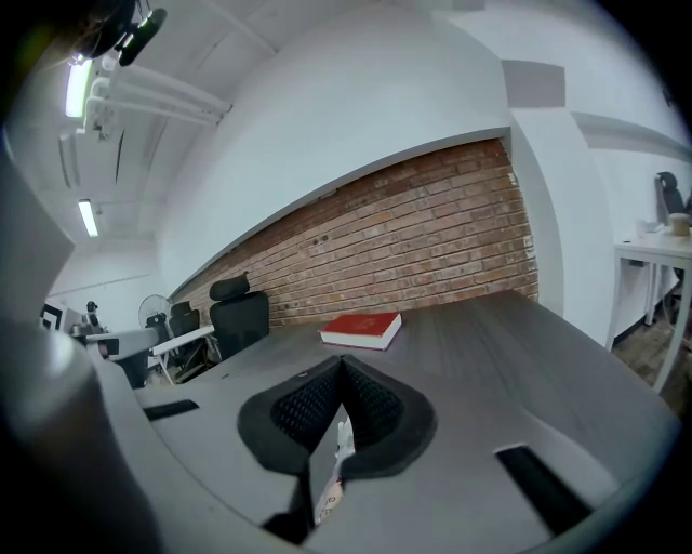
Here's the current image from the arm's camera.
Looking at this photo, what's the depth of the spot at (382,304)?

roughly 893 mm

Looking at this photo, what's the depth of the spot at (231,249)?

roughly 1378 mm

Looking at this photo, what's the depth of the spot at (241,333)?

roughly 1018 mm

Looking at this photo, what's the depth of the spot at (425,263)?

roughly 770 mm

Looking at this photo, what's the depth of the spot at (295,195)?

roughly 844 mm

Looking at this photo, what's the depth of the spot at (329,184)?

roughly 778 mm

